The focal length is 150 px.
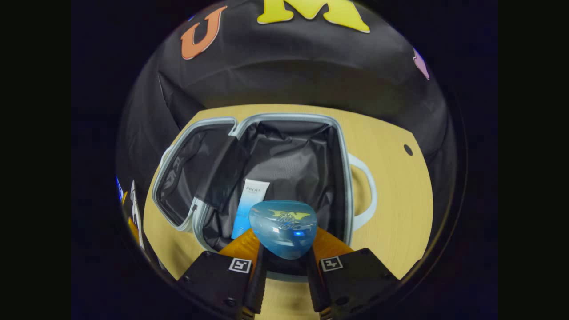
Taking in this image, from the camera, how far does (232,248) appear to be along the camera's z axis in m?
0.079

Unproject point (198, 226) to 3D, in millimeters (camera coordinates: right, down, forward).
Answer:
(-159, 130, 184)

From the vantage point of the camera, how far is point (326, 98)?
1.536 feet

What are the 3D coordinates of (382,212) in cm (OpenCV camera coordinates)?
(20.9, 12.6, 23.5)

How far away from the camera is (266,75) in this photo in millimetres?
443

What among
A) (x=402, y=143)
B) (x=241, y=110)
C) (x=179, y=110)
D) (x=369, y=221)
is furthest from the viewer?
(x=179, y=110)

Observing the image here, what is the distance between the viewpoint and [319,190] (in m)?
0.272

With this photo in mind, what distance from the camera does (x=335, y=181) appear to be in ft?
0.853

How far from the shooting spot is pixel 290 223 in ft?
0.277

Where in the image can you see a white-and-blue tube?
[247,205]

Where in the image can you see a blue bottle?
(283, 227)

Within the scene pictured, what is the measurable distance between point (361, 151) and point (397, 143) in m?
0.174

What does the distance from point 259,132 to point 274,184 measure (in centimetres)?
17.3

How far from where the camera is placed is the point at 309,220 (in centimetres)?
8.8

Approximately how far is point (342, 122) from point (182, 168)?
52.6 cm

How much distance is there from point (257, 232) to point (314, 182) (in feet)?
0.705

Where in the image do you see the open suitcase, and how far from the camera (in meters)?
(344, 178), 0.223 meters

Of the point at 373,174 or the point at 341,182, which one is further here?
the point at 373,174

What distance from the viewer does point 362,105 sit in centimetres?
44.3

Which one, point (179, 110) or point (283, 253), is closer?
point (283, 253)
